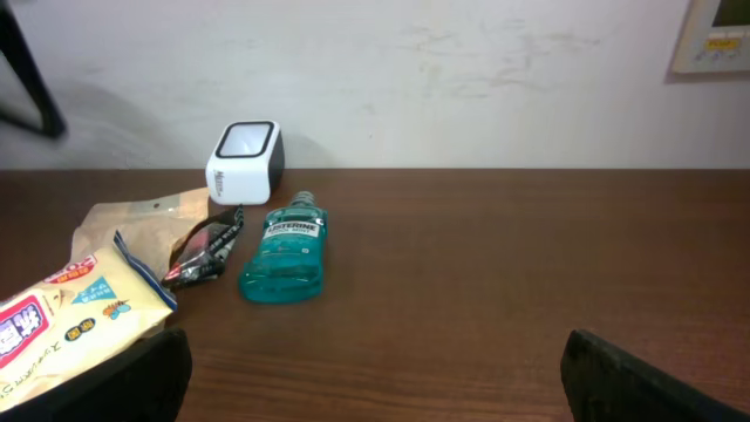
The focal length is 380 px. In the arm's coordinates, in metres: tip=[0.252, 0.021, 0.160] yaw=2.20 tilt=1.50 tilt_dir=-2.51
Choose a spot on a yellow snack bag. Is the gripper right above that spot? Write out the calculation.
Yellow snack bag: pixel (74, 320)
Where the gripper would land: below the picture
Error right in the picture ≈ -0.230 m
Error up in the picture ≈ 0.140 m
Picture right, in the arm's axes = (cos(yaw), sin(yaw)) = (cos(2.20), sin(2.20)) = (-0.589, 0.808)
Picture up, in the arm's axes = (-sin(yaw), cos(yaw)) = (-0.808, -0.589)
Move = error right × picture right + error up × picture up = -0.230 × (-0.589, 0.808) + 0.140 × (-0.808, -0.589) = (0.022, -0.268) m
Target = tip + move = (0.252, 0.021) + (0.022, -0.268) = (0.274, -0.247) m
Distance to move = √(0.022² + (-0.268)²) = 0.269 m
Lined up (within 0.02 m)? 0.269 ≥ 0.02, so no
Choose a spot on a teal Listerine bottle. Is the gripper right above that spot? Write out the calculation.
Teal Listerine bottle: pixel (283, 274)
Where the gripper would land: below the picture
Error right in the picture ≈ -0.092 m
Error up in the picture ≈ 0.214 m
Picture right, in the arm's axes = (cos(yaw), sin(yaw)) = (cos(2.20), sin(2.20)) = (-0.589, 0.808)
Picture up, in the arm's axes = (-sin(yaw), cos(yaw)) = (-0.808, -0.589)
Move = error right × picture right + error up × picture up = -0.092 × (-0.589, 0.808) + 0.214 × (-0.808, -0.589) = (-0.119, -0.200) m
Target = tip + move = (0.252, 0.021) + (-0.119, -0.200) = (0.133, -0.179) m
Distance to move = √((-0.119)² + (-0.200)²) = 0.233 m
Lined up (within 0.02 m)? 0.233 ≥ 0.02, so no
